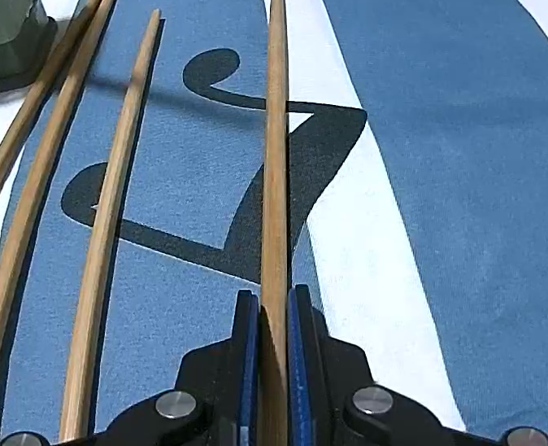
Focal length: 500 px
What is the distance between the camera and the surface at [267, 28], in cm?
Around 21.4 centimetres.
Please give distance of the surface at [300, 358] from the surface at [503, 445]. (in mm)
Around 44 millimetres.
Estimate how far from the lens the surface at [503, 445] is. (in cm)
Around 6.8 centimetres.
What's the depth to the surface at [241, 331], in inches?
Around 4.2 inches.
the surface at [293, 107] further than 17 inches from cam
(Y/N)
N.
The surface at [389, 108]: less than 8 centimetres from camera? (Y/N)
N.
